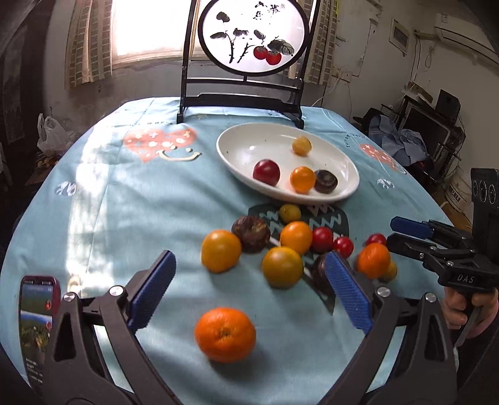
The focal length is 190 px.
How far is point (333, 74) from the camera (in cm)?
104.2
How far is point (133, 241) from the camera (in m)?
0.181
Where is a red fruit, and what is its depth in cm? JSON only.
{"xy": [265, 172], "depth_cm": 25.3}
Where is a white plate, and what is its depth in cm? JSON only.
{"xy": [243, 145], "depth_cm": 36.3}
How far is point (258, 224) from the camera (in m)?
0.208
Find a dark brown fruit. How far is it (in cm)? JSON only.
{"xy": [252, 230], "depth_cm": 20.2}
